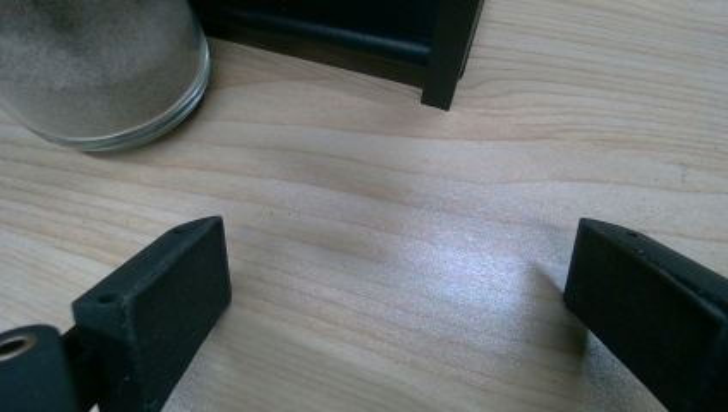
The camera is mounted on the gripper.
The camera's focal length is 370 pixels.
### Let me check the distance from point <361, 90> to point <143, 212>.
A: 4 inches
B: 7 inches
A

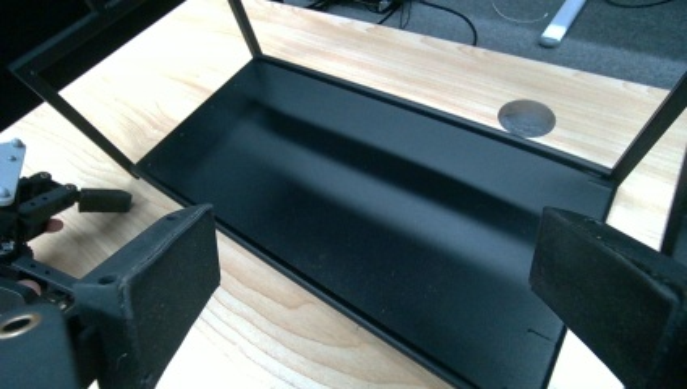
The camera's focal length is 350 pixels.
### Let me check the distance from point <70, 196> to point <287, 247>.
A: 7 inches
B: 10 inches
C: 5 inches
A

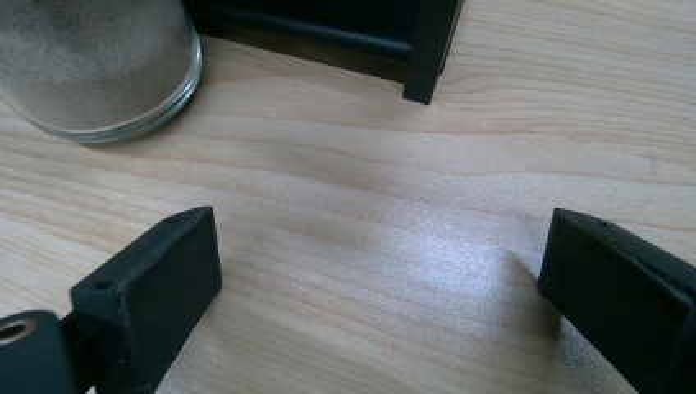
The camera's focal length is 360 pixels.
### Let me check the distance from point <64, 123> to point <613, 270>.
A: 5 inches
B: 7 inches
B

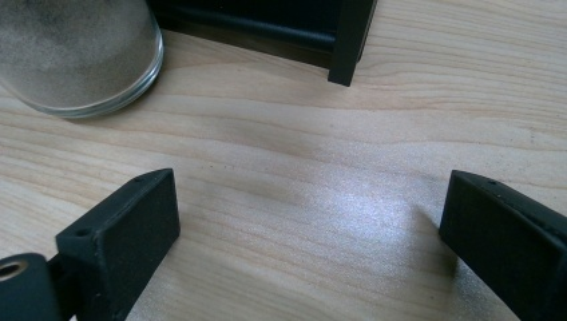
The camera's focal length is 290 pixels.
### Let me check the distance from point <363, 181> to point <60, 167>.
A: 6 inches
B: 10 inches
A

